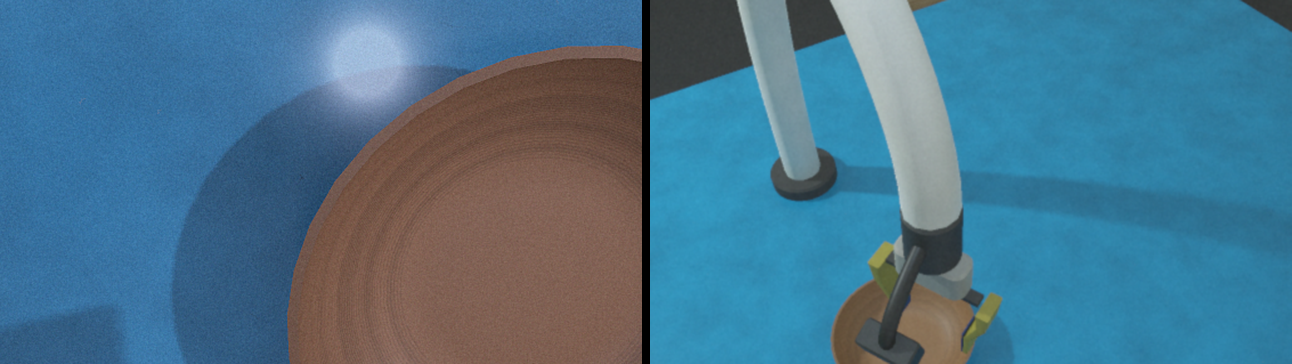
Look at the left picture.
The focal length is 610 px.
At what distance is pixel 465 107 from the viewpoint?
16.5 centimetres

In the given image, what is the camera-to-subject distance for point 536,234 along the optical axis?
19.5 centimetres

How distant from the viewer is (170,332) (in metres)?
0.211

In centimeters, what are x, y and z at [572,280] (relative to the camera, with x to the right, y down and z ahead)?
(8.5, 3.3, 19.9)

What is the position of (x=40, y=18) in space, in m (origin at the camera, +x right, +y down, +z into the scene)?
(-0.082, -0.048, 0.183)

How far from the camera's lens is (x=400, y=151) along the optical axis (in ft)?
0.554

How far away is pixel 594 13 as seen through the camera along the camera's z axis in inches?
7.10

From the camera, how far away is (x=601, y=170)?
18.9 cm

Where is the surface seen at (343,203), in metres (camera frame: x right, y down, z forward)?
(0.006, 0.006, 0.166)

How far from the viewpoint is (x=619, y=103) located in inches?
6.65

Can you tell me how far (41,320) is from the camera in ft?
0.689

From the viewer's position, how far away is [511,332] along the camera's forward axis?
0.672 ft
